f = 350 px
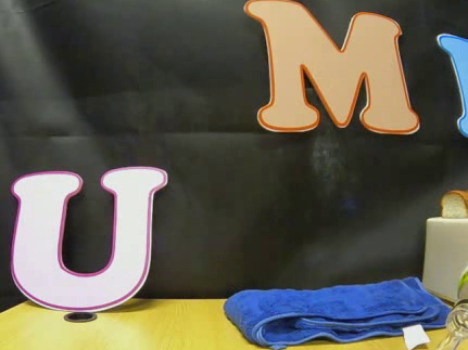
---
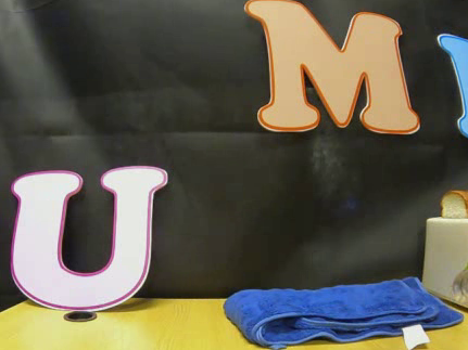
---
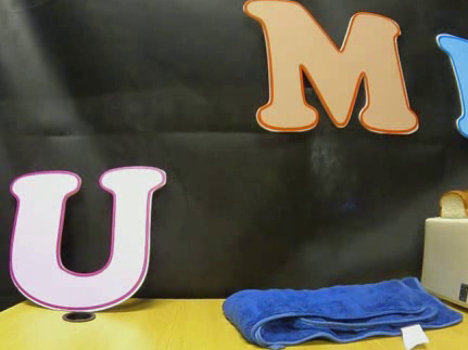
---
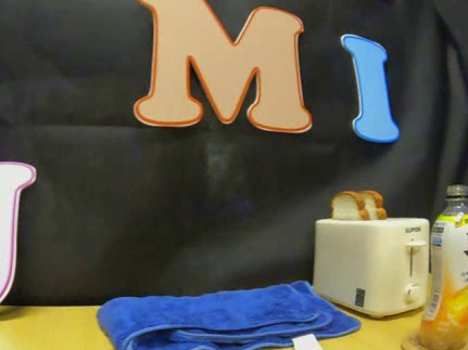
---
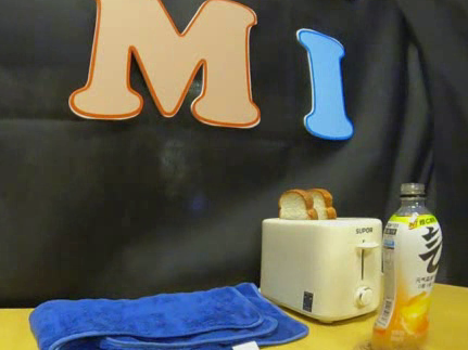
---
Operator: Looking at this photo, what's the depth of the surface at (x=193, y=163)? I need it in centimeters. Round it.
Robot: Approx. 66 cm.
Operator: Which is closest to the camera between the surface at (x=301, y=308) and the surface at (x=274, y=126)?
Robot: The surface at (x=301, y=308).
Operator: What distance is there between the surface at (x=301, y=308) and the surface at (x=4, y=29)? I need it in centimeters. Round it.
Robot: Approx. 77 cm.
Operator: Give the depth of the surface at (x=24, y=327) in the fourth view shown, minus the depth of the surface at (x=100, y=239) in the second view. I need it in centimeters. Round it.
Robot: -25 cm.
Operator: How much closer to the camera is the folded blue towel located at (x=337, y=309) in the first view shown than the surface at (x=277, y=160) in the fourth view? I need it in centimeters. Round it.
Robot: 26 cm.
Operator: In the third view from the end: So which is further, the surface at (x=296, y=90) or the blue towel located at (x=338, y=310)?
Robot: The surface at (x=296, y=90).
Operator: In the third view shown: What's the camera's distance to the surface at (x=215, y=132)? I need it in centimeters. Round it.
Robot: Approx. 69 cm.
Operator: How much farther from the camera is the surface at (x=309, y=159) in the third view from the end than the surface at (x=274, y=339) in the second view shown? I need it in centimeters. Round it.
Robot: 28 cm.
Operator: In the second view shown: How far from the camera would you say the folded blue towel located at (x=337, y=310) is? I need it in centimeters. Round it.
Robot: Approx. 46 cm.
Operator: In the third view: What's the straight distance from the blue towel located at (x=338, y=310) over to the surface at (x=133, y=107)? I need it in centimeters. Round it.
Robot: Approx. 57 cm.
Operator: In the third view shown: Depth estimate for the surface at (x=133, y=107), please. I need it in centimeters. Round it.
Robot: Approx. 68 cm.
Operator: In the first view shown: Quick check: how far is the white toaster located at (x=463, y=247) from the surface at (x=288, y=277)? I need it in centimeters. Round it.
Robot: Approx. 37 cm.
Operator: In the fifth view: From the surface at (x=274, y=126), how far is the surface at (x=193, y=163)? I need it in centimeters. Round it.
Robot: Approx. 22 cm.
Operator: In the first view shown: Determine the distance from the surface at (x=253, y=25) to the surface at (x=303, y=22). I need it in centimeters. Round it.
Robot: Approx. 11 cm.
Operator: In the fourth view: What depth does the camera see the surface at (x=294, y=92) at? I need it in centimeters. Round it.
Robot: Approx. 73 cm.
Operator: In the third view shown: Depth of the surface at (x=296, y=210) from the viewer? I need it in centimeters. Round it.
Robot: Approx. 70 cm.
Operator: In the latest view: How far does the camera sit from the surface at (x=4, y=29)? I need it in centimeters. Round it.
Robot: Approx. 48 cm.
